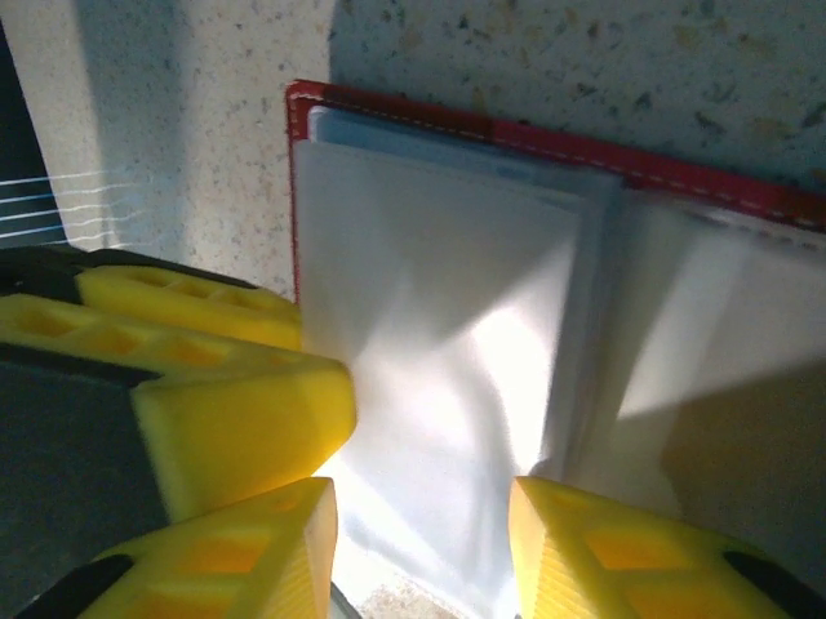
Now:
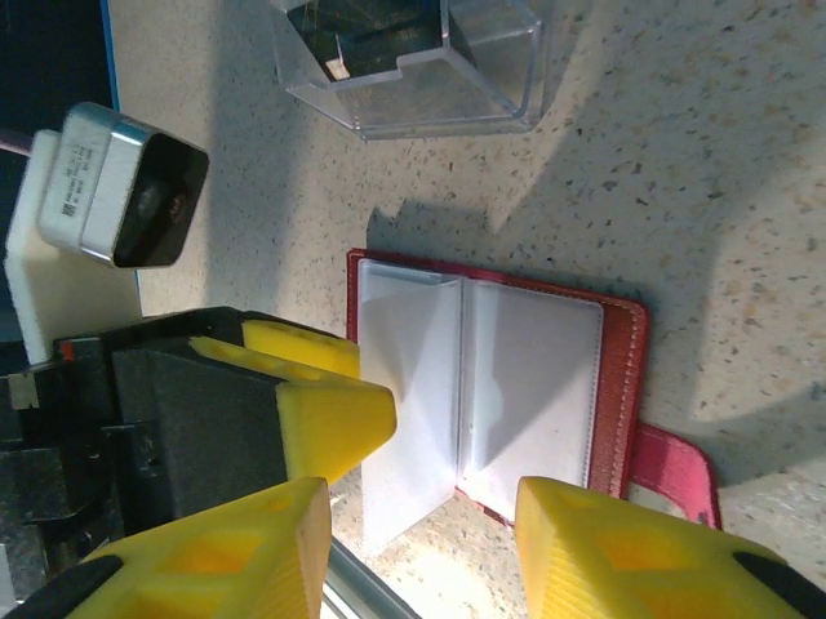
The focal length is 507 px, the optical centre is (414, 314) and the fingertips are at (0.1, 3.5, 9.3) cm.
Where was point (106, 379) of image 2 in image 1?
out of view
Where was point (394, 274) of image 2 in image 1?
[386, 148]
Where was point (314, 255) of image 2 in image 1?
[233, 97]
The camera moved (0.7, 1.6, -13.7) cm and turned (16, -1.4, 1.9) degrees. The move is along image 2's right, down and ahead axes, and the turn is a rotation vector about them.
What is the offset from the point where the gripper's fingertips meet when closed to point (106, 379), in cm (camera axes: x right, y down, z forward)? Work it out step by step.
Same point in image 1: out of view, so can't triangulate
Depth ≈ 13.6 cm
Right of the camera = (x − centre x) × depth / focal length = (106 − 414) × 13.6 / 507 = -8.3 cm
Down from the camera = (y − centre y) × depth / focal length = (379 − 314) × 13.6 / 507 = 1.7 cm
From the fingertips = (right, down, depth) − fingertips = (-8.3, 1.7, 13.6) − (0.1, 3.5, 9.3) = (-8.4, -1.8, 4.3) cm
Is that point where the fingertips would close? no
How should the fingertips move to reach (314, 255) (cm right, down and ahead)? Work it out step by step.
Same point in image 1: (233, 97)
Lens distortion: small
Corrected for the turn = (233, 97) rotated by (-16, 1.4, -1.9) degrees = (255, 257)
Parallax in x = 255 − 314 = -59 px
Pixels from centre = 255 − 414 = -159 px
Depth = (focal length × move right − pixels from centre × move ahead) / parallax = (507 × 0.7 − (-159) × (-13.7)) / (-59) = (354.9 − 2178.3) / (-59) = -1823.4 / (-59) = 30.9 cm
Right of the camera = (x − centre x) × depth / focal length = (314 − 414) × 30.9 / 507 = -6.1 cm
Down from the camera = (y − centre y) × depth / focal length = (255 − 314) × 30.9 / 507 = -3.6 cm
From the fingertips = (right, down, depth) − fingertips = (-6.1, -3.6, 30.9) − (0.1, 3.5, 9.3) = (-6.2, -7.1, 21.6) cm
Is that point where the fingertips would close? no
